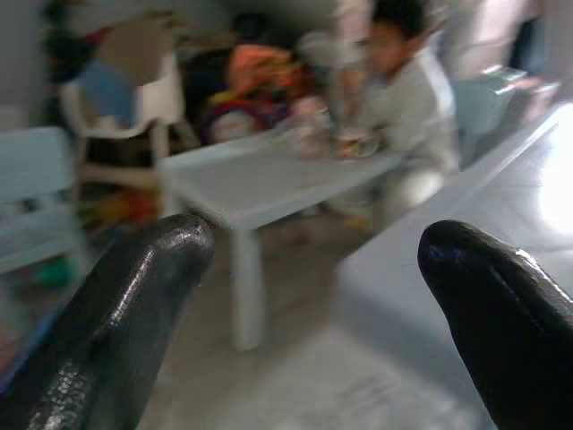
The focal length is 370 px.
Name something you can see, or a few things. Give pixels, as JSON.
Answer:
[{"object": "person", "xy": [403, 98]}]

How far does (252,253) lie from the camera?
37.51 inches

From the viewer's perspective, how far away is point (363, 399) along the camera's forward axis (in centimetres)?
93.3

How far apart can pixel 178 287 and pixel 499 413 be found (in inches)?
2.83

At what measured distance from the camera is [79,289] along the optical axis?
0.065m

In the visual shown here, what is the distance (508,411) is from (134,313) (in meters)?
0.072

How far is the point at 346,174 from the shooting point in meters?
1.043

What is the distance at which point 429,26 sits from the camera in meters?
1.050

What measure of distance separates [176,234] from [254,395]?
969 mm

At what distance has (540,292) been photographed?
0.066 metres

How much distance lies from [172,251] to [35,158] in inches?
43.19

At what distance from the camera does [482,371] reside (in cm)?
7.7

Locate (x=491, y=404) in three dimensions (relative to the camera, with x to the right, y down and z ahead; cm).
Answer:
(4.1, 3.9, 7.4)

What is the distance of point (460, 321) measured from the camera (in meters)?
0.086

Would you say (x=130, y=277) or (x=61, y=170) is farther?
(x=61, y=170)

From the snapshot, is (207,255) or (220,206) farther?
(220,206)

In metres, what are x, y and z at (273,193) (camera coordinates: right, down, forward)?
(-0.040, -0.054, 0.951)

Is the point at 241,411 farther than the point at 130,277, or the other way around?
the point at 241,411
